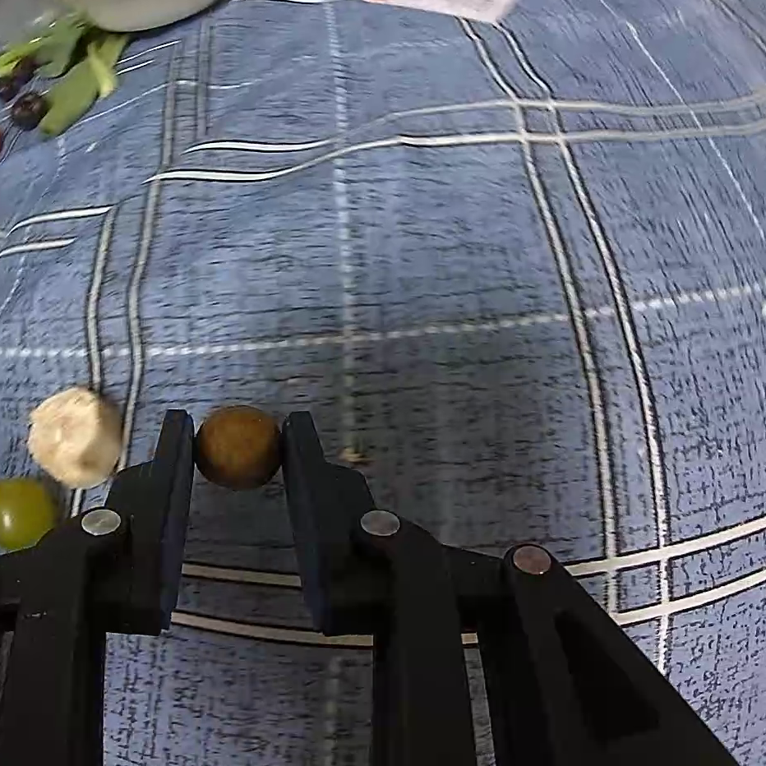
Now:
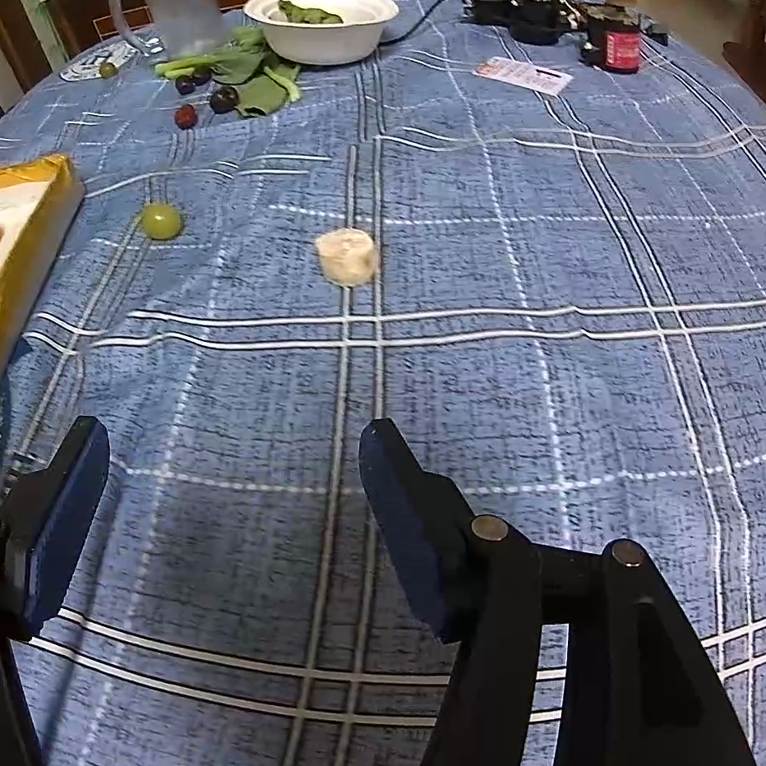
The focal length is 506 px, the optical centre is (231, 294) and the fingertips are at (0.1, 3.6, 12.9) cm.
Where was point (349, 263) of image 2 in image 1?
[65, 465]
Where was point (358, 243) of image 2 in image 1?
[76, 429]
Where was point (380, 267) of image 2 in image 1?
[126, 455]
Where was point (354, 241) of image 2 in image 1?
[72, 423]
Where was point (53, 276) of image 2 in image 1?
out of view
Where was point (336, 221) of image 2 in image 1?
[75, 362]
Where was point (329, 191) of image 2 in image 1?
[65, 306]
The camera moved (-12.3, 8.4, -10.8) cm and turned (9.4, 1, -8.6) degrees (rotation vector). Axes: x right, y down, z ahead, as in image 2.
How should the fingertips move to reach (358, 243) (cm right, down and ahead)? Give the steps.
In image 1: (76, 429)
Lens distortion: small
With the camera's turn undone = (76, 429) rotated by (-9.4, -1, 8.6) degrees = (31, 496)
Disparity in x = 31 − 358 = -327 px
Pixels from centre = 31 − 231 = -200 px
Depth = (focal length × move right − pixels from centre × move ahead) / disparity = (506 × (-12.3) − (-200) × (-10.8)) / (-327) = (-6223.8 − 2160) / (-327) = -8383.8 / (-327) = 25.6 cm
Right of the camera ≈ 6.6 cm
Down from the camera ≈ -2.6 cm
Offset = (right, down, depth) − fingertips = (6.6, -2.6, 25.6) − (0.1, 3.6, 12.9) = (6.5, -6.2, 12.7) cm
If I closed now, would that point be between the fingertips? no
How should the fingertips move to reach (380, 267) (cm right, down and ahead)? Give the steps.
In image 1: (126, 455)
Lens distortion: small
With the camera's turn undone = (126, 455) rotated by (-9.4, -1, 8.6) degrees = (78, 533)
Disparity in x = 78 − 380 = -302 px
Pixels from centre = 78 − 231 = -153 px
Depth = (focal length × move right − pixels from centre × move ahead) / disparity = (506 × (-12.3) − (-153) × (-10.8)) / (-302) = (-6223.8 − 1652.4) / (-302) = -7876.2 / (-302) = 26.1 cm
Right of the camera ≈ 8.0 cm
Down from the camera ≈ -1.4 cm
Offset = (right, down, depth) − fingertips = (8.0, -1.4, 26.1) − (0.1, 3.6, 12.9) = (7.9, -5.0, 13.2) cm
If I closed now, would that point be between the fingertips? no
